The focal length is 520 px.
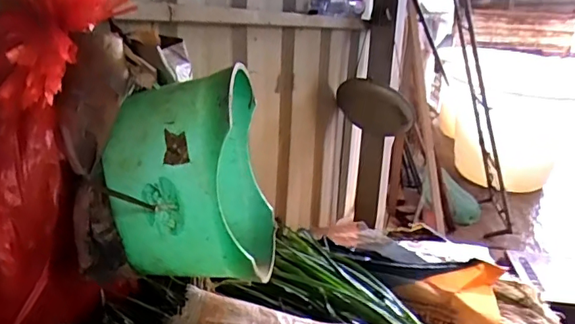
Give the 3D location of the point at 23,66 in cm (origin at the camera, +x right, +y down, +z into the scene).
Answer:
(-29.0, -10.5, 56.7)

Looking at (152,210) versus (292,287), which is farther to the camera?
(292,287)

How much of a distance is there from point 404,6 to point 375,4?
0.166m

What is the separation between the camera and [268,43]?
119.9cm

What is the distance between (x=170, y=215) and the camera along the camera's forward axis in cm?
68.0

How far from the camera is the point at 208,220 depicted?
0.679 m

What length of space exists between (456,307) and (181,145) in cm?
66.3

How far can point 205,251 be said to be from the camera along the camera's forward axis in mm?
699

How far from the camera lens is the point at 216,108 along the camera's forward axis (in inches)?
25.53

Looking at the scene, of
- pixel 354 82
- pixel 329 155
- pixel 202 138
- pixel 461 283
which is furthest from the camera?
pixel 329 155

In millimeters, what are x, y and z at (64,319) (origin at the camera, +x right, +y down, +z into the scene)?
(-338, 237, 782)

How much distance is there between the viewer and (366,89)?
1488 millimetres

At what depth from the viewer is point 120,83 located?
0.666 meters

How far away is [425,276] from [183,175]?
0.603 meters

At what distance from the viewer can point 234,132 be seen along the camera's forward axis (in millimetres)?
843

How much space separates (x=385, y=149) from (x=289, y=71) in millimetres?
511

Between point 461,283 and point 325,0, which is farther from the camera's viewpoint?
point 325,0

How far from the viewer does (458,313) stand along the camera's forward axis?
1.011m

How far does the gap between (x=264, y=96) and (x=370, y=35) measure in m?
0.498

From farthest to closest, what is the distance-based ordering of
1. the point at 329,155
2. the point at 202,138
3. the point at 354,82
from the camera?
the point at 329,155 → the point at 354,82 → the point at 202,138

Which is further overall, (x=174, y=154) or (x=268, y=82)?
(x=268, y=82)

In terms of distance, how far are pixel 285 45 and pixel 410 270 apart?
2.025ft

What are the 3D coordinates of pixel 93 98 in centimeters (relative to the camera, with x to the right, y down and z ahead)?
(-24.8, -8.1, 66.2)
